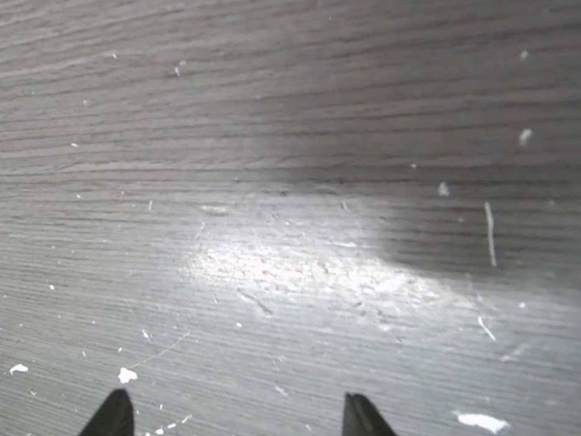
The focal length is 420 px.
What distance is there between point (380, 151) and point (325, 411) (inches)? 3.5
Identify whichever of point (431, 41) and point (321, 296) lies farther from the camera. point (321, 296)
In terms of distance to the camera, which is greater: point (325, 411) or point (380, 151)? point (325, 411)
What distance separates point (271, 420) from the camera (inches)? 6.5
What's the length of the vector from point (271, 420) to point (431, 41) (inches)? 5.3
